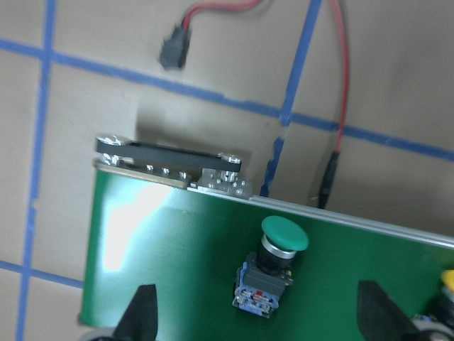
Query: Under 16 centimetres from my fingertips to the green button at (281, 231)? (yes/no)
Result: Yes
